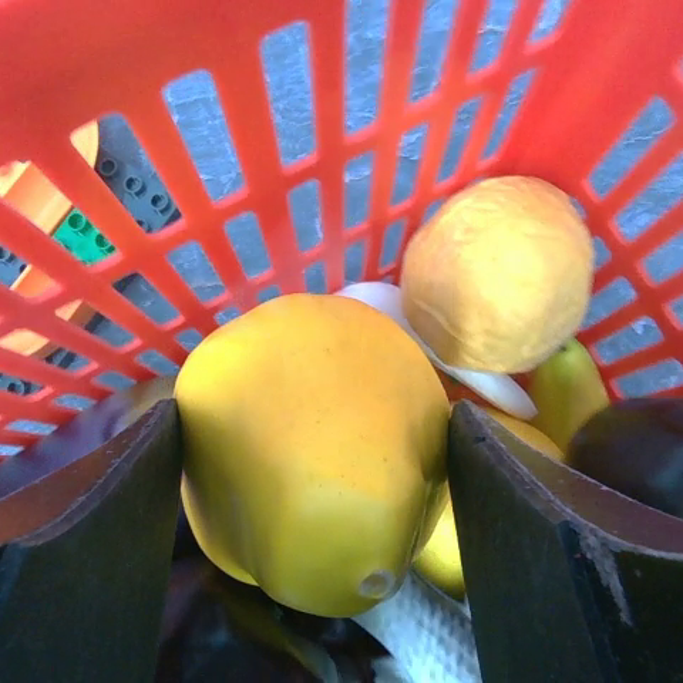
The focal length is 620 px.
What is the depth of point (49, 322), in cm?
14.2
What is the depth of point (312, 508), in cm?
11.4
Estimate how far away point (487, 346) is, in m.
0.181
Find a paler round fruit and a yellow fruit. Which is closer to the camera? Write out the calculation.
Paler round fruit: pixel (497, 273), depth ≈ 17.1 cm
Yellow fruit: pixel (322, 491), depth ≈ 11.4 cm
Compare the depths: 11.4 < 17.1
Answer: yellow fruit
